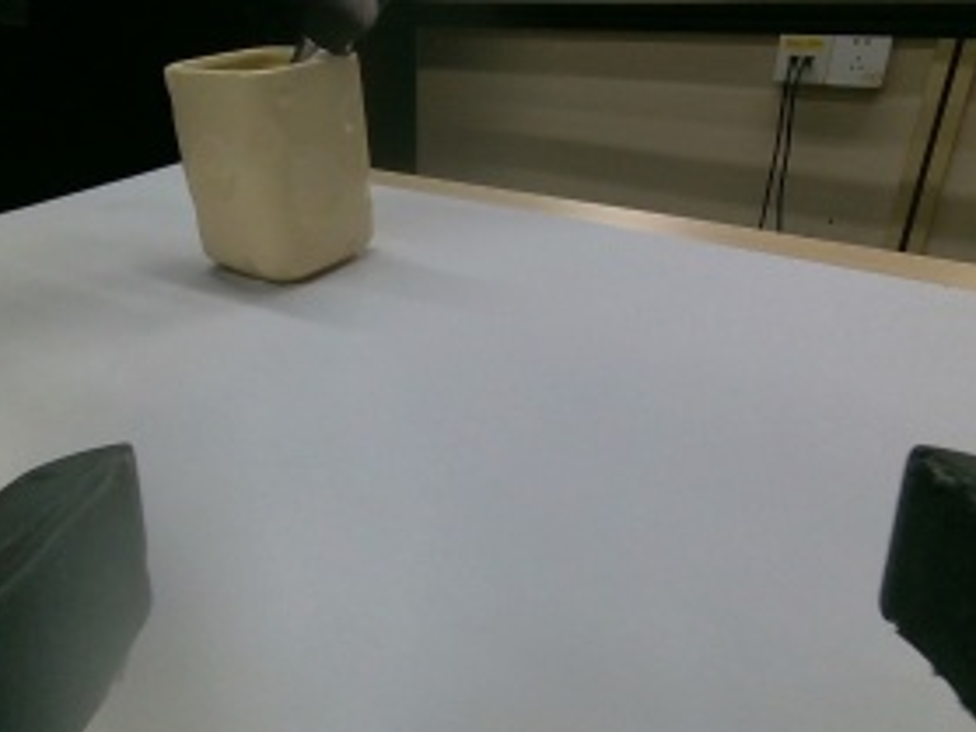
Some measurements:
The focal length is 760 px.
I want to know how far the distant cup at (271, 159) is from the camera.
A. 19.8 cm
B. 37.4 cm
B

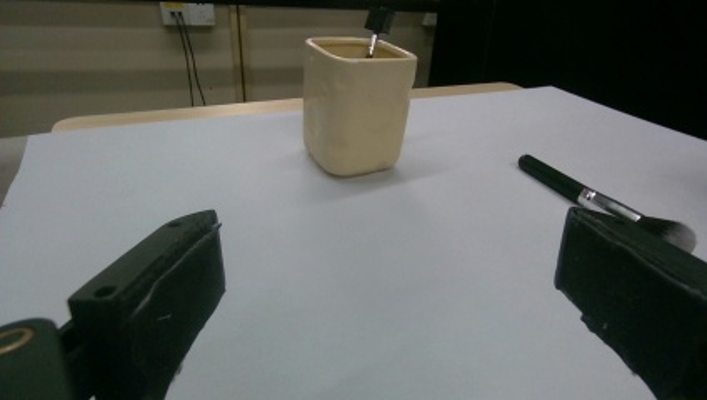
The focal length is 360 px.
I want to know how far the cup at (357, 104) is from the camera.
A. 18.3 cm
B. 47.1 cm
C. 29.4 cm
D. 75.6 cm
C

